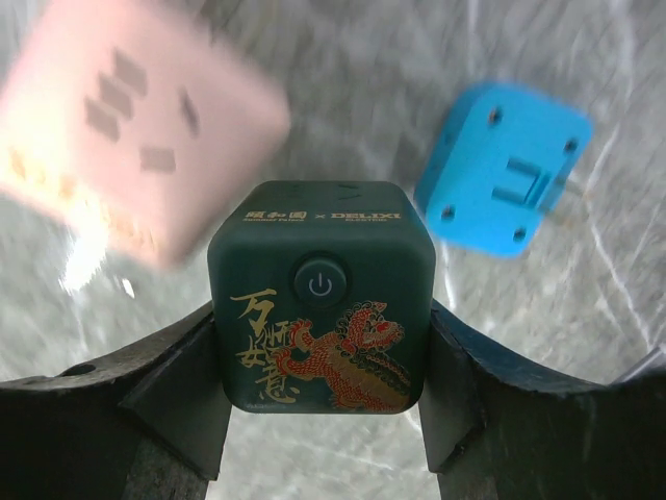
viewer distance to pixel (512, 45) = 6.1 inches.
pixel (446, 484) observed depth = 3.7 inches.
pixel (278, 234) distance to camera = 3.8 inches.
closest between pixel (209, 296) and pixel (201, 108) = Pixel (201, 108).
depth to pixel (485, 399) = 2.7 inches.
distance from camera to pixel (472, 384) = 2.9 inches.
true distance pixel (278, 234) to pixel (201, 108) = 1.4 inches.
